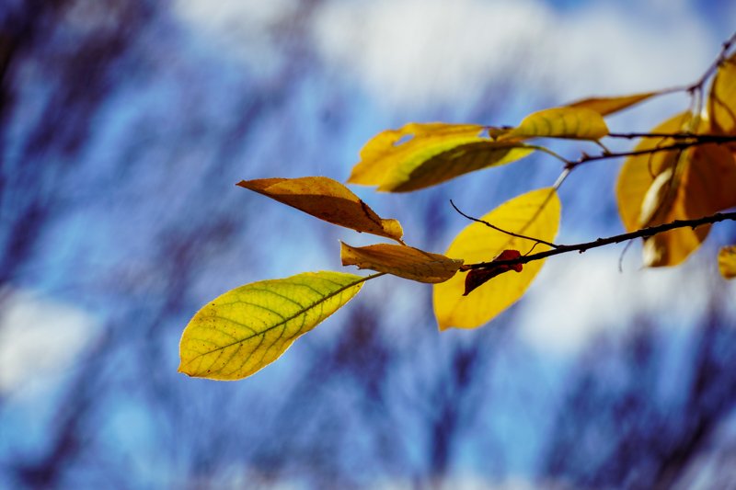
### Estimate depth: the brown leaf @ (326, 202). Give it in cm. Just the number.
30

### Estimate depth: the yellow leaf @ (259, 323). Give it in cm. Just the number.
31

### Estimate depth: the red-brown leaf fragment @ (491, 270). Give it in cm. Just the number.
31

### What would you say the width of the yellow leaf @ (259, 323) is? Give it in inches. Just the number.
1

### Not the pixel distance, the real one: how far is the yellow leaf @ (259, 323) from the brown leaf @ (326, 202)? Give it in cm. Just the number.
4

